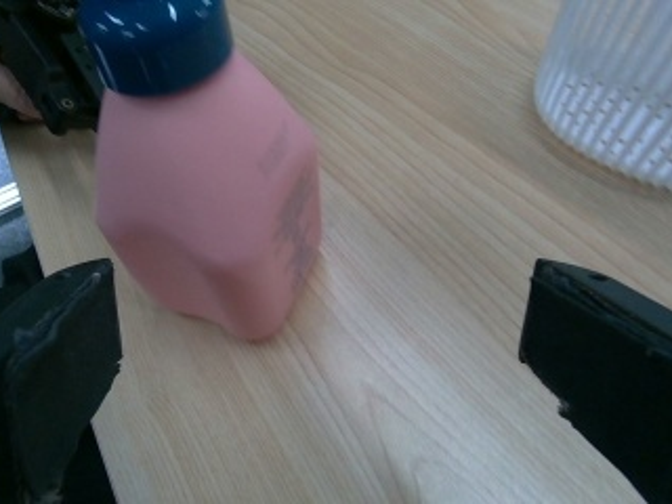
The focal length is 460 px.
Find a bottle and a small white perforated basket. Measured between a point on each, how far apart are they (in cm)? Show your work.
Bottle: pixel (208, 223), depth ≈ 13.5 cm
Small white perforated basket: pixel (631, 78), depth ≈ 19.1 cm
Gap across the image ≈ 18.1 cm
Depth gap = 19.1 − 13.5 = 5.6 cm
Straight-line distance = √(gap across the image² + depth gap²) = √(18.1² + 5.6²) = 18.9 cm
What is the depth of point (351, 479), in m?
0.160
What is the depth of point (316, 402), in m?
0.178
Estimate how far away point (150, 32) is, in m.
0.106
